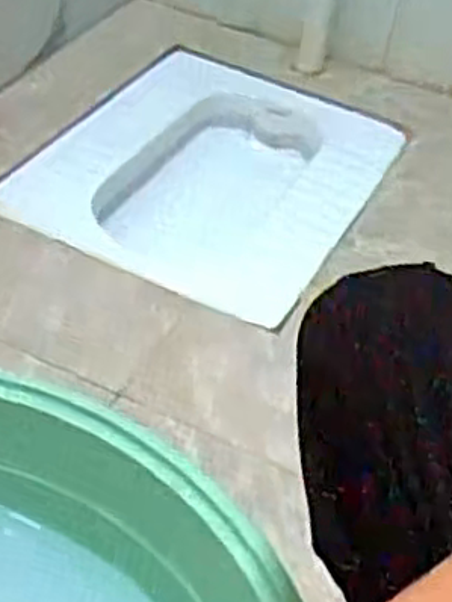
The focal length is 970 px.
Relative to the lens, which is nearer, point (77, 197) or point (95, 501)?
point (95, 501)

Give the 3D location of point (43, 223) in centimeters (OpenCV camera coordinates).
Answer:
(-24.7, -10.5, 131.3)

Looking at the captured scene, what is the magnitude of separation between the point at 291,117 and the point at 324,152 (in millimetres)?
87

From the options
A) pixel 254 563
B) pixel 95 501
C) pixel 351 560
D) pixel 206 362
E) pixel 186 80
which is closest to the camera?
pixel 351 560

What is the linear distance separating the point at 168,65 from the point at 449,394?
119.8 cm

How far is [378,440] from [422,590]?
126mm

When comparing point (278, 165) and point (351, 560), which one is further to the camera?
point (278, 165)

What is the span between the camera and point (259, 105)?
1.667m

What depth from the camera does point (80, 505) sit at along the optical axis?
80.9 cm

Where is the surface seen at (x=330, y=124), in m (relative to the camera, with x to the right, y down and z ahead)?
(0.180, -0.304, 1.672)

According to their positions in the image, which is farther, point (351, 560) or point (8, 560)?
point (8, 560)

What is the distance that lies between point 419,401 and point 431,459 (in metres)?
0.031

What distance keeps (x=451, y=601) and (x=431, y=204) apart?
1.133m

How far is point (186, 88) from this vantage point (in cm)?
161.1

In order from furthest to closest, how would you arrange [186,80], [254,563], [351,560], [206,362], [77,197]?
[186,80] > [77,197] > [206,362] > [254,563] > [351,560]

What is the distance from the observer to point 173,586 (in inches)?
30.90

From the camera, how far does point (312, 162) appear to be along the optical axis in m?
1.645

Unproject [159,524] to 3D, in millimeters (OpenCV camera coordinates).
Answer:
(-53, 177, 773)

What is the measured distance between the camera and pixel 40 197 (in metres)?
1.322

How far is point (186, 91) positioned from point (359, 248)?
0.428m

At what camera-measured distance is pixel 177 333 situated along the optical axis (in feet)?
3.977

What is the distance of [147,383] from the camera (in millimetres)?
1185

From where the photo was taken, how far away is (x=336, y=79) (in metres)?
1.715
